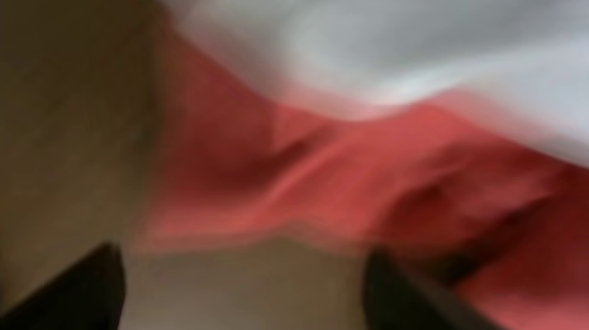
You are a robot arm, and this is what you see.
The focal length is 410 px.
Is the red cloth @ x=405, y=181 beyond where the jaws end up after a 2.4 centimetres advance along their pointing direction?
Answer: Yep.
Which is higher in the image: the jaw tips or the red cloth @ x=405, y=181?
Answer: The red cloth @ x=405, y=181.
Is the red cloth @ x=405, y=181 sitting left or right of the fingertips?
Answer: Right.
